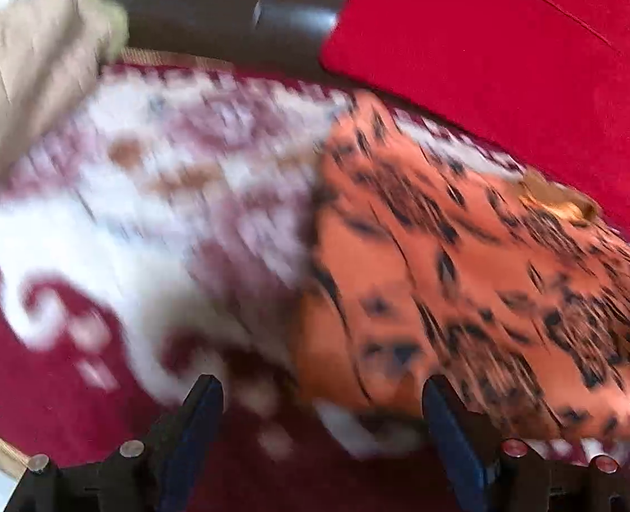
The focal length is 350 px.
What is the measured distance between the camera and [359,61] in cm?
41.2

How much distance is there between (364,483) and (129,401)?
125 millimetres

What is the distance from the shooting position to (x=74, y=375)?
0.143m

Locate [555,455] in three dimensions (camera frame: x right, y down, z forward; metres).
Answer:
(0.163, 0.129, 0.160)

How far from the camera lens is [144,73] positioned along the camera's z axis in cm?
36.6

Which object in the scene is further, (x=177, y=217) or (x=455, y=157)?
(x=455, y=157)

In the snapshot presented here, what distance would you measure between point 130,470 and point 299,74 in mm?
467

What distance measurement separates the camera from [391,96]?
43.3 centimetres

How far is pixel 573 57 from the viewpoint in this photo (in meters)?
0.384

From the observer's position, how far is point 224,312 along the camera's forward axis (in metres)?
0.181

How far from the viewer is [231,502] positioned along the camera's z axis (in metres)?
0.129

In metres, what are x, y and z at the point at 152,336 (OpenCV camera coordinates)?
(-0.087, 0.041, 0.165)

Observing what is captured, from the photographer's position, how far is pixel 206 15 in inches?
15.39

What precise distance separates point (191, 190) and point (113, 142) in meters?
0.115

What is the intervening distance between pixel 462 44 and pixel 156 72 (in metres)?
0.425

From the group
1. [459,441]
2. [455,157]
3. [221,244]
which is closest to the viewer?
[459,441]

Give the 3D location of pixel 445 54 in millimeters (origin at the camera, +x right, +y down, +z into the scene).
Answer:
(183, -295, 410)

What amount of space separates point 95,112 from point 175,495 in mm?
376

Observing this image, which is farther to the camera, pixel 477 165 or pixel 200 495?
pixel 477 165

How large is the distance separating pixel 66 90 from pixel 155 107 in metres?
0.105

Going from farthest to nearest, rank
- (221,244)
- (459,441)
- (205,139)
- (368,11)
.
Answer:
(368,11)
(205,139)
(221,244)
(459,441)

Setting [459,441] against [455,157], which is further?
[455,157]

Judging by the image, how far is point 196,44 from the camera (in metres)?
0.408
